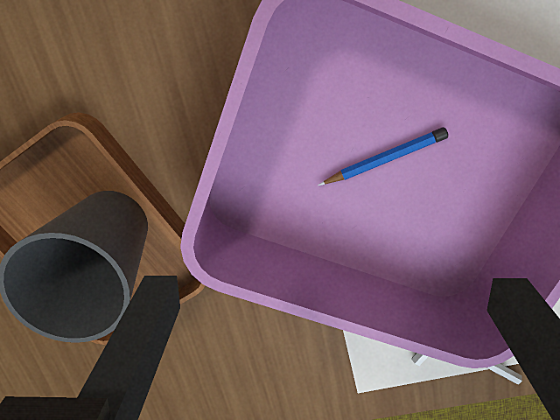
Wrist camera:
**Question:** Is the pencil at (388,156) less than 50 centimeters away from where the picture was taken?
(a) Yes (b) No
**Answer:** (a)

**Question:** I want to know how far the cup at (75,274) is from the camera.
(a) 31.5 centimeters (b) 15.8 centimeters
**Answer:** (a)

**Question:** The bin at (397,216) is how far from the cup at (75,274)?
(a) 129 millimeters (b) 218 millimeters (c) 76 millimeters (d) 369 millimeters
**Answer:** (b)

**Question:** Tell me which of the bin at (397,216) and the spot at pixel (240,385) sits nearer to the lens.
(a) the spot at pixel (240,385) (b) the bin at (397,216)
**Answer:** (b)

